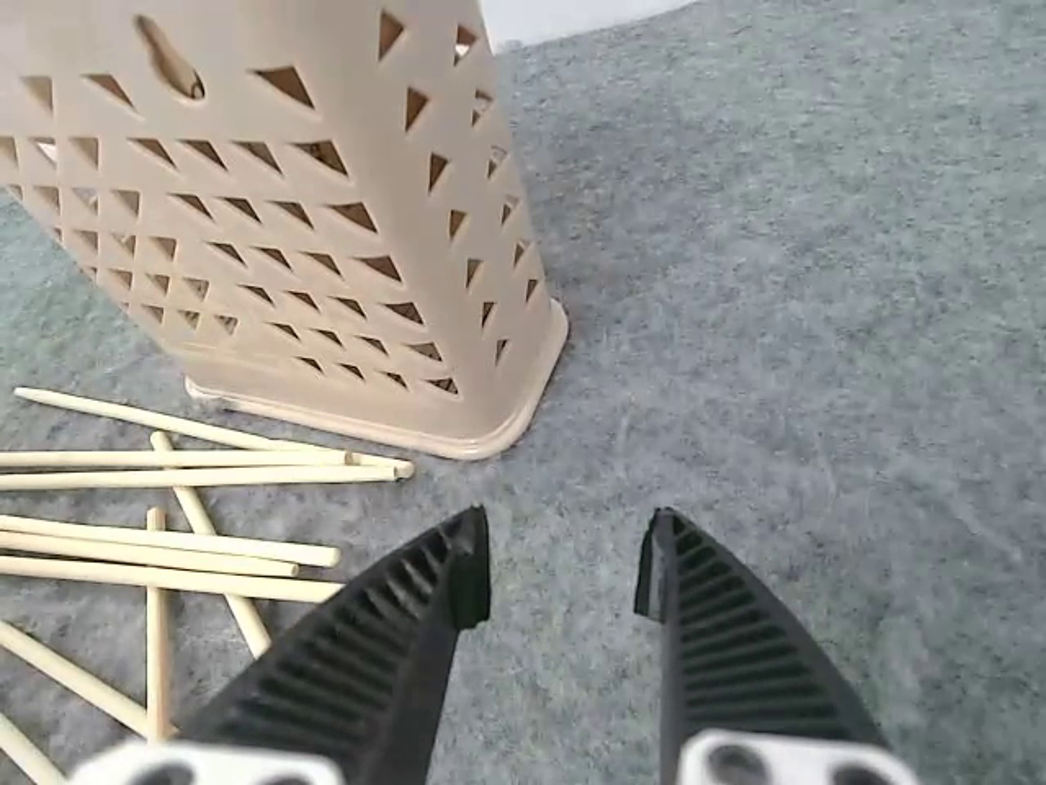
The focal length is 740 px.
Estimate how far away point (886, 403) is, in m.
0.21
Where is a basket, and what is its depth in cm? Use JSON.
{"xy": [329, 215], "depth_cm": 16.4}
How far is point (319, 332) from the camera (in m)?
0.21
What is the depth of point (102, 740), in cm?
19.9
